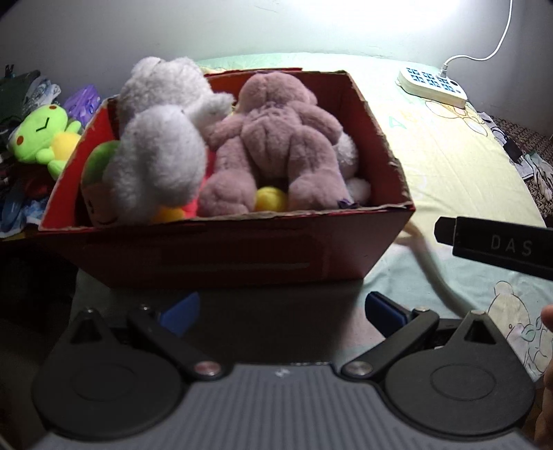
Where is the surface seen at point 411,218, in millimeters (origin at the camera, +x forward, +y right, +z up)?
(293, 157, 15)

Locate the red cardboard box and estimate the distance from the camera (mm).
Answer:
(242, 249), 171 mm

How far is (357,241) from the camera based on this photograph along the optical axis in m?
0.18

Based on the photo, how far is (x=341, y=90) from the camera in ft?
0.82

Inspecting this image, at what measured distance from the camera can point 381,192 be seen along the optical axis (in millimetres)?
192

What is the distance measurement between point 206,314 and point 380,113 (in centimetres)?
41.9

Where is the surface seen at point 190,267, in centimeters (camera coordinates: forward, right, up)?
(19.2, -7.4, -2.9)

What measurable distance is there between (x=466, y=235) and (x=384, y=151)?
102 millimetres

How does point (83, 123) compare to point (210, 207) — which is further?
point (83, 123)

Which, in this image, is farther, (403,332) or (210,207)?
(210,207)

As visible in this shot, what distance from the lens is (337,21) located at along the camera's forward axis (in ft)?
1.54

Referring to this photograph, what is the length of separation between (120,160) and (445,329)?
0.595 feet

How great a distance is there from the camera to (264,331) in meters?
0.23

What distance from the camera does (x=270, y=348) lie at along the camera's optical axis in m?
0.22

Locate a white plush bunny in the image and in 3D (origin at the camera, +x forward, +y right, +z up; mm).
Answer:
(162, 138), at (121, -66, 49)

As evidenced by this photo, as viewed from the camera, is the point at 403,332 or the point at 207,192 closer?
the point at 403,332

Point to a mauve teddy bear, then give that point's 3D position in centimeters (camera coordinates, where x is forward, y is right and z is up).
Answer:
(276, 138), at (16.8, -0.6, 6.2)

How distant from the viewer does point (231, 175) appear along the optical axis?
0.516 feet

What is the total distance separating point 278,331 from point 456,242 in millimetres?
177

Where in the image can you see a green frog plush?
(41, 136)

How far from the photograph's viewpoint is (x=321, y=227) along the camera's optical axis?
156 millimetres
